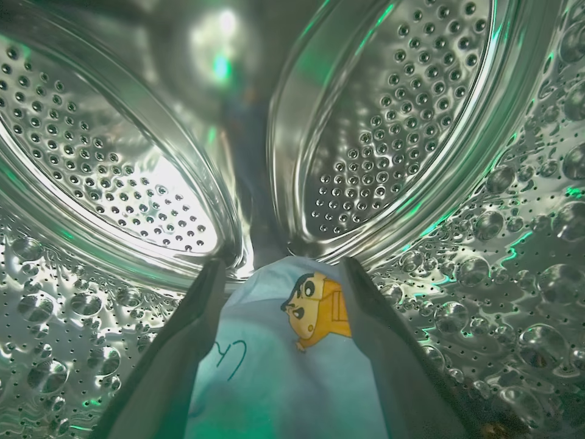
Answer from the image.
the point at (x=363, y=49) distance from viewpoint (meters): 0.23
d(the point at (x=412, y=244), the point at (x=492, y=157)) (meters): 0.09
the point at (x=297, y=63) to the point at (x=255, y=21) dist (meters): 0.04
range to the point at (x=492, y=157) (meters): 0.23
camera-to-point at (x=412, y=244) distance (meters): 0.27
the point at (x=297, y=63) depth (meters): 0.23
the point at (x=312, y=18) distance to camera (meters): 0.21
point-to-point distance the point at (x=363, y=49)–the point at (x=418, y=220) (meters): 0.15
